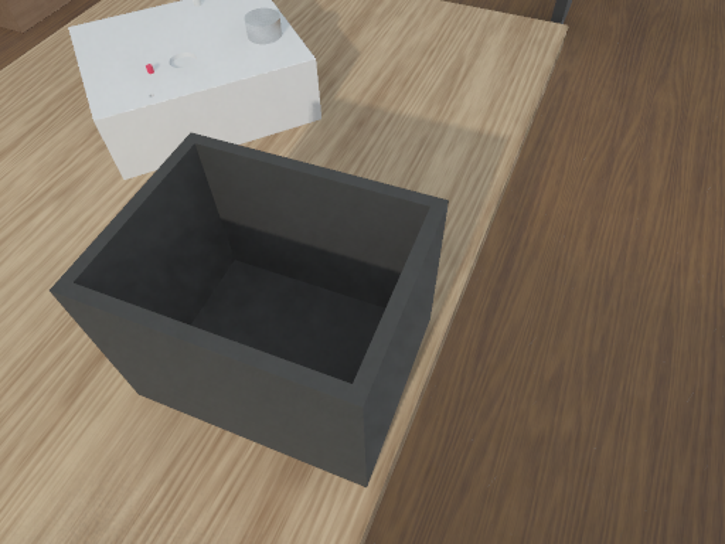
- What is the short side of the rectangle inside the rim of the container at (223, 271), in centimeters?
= 11
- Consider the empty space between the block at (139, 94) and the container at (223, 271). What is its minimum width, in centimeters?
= 13
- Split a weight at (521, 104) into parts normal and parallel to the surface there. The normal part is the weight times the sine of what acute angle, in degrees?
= 90
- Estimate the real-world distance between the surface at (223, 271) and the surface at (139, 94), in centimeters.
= 17
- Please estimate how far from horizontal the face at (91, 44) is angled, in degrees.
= 0
